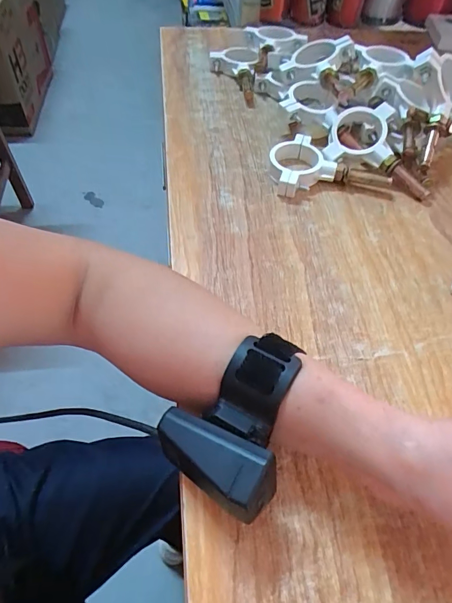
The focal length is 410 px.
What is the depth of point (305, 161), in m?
0.411
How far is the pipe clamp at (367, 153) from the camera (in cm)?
43.3
